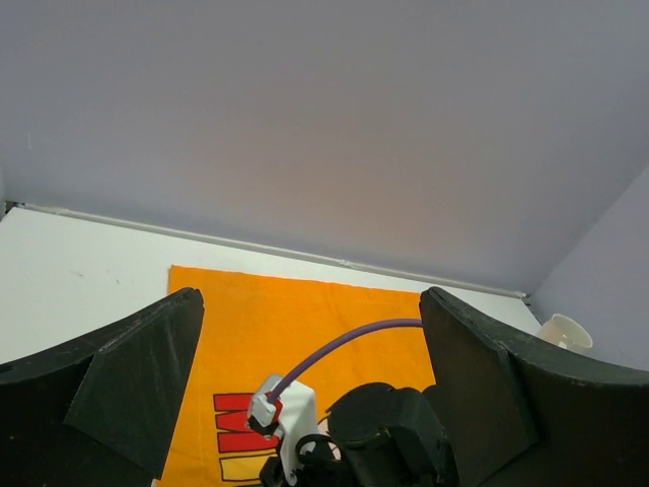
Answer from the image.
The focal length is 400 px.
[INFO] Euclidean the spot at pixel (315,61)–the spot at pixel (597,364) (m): 0.616
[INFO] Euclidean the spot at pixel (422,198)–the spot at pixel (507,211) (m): 0.210
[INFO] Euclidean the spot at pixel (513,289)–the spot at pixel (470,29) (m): 0.672
